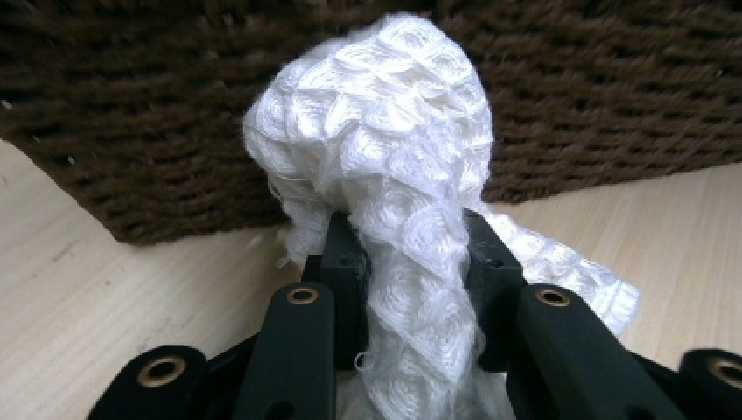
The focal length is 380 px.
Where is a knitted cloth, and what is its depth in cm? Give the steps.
Position in the image: (366, 126)
Endpoints: (283, 70), (482, 344)
Apparent size = √((482 - 283)² + (344 - 70)²) = 339 px
Physical size ≈ 7.1 cm
Distance = focal length · physical size / apparent size = 380 · 7.1 / 339 = 8.0 cm
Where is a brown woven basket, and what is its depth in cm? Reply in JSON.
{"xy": [135, 76], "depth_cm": 9.8}
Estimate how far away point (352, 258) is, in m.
0.078
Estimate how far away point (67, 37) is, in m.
0.086
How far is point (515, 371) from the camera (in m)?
0.073
